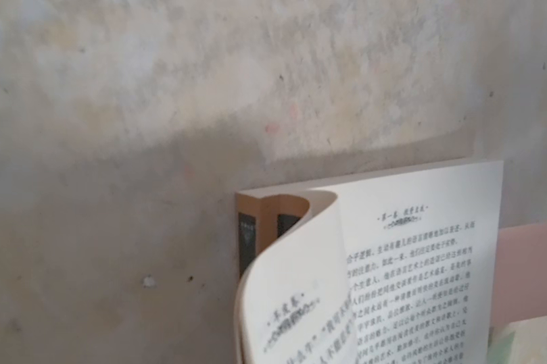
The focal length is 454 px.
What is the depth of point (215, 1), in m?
0.127
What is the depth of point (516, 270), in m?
0.232
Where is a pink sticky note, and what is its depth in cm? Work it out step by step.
Position in the image: (537, 267)
Edge pixels: (532, 319), (540, 223)
Size in the image = √((540 − 532)² + (319 − 223)²) = 96 px
Real size ≈ 4.9 cm
Depth = focal length × real size / size in the image = 454 × 4.9 / 96 = 23.2 cm
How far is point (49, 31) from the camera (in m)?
0.104
